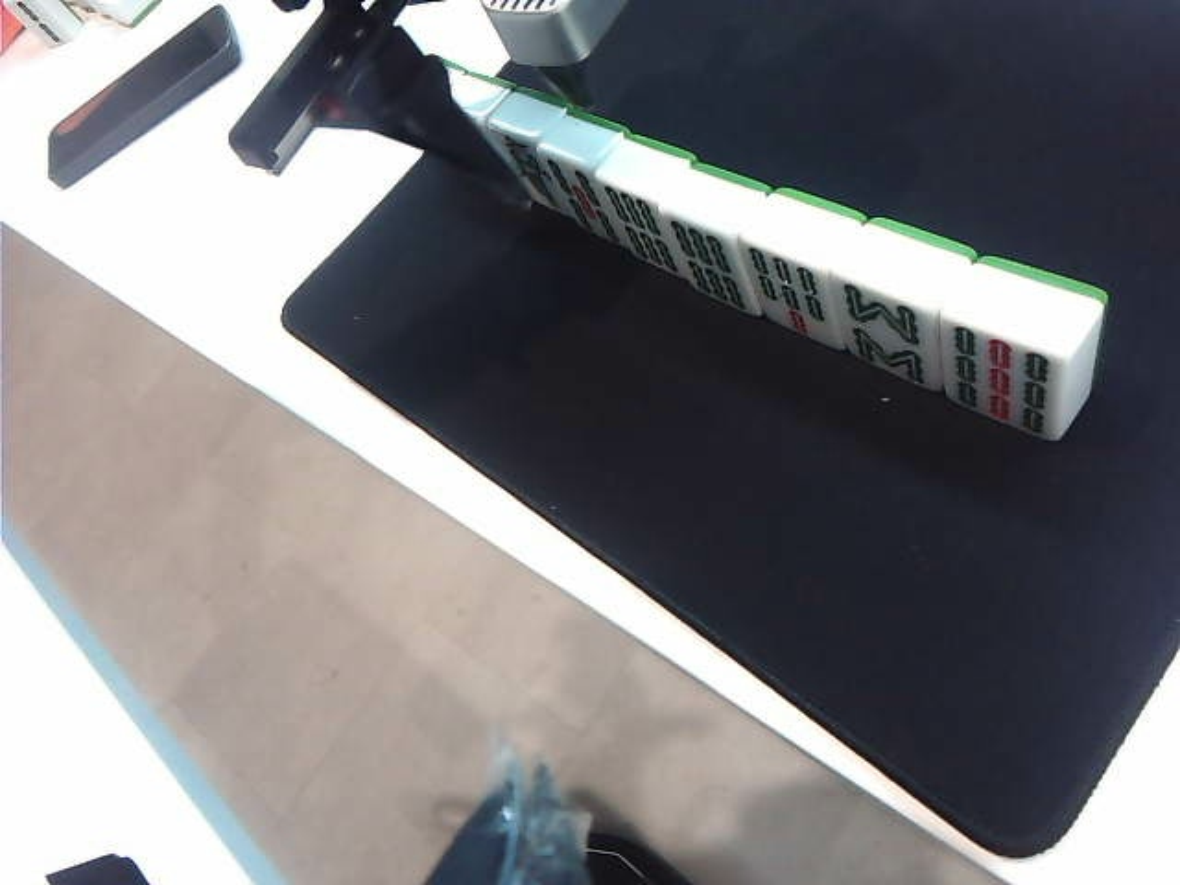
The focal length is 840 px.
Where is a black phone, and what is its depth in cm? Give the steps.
Pixel: (203, 54)
Edges: (49, 169), (233, 30)
Span in pixels = sqrt((233 - 49)^2 + (169 - 30)^2) = 231 px
True span: about 15.4 cm
Depth = focal length * true span / span in pixels = 840 * 15.4 / 231 = 56.0 cm
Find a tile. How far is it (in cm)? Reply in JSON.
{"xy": [1022, 327], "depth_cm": 20.3}
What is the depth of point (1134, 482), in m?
0.219
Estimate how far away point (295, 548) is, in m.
1.288
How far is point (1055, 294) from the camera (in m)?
0.204
